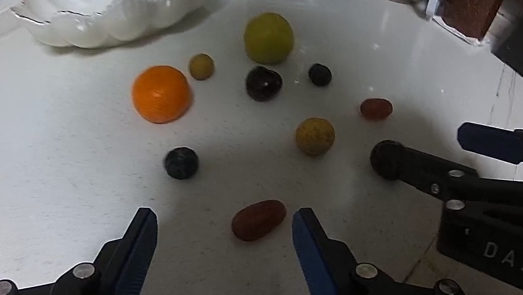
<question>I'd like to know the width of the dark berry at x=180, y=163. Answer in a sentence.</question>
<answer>Side to side, the width of the dark berry at x=180, y=163 is about 2.2 cm.</answer>
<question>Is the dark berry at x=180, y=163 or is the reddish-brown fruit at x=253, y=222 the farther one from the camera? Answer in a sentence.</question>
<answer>As for the dark berry at x=180, y=163 and the reddish-brown fruit at x=253, y=222, the farther away is the dark berry.</answer>
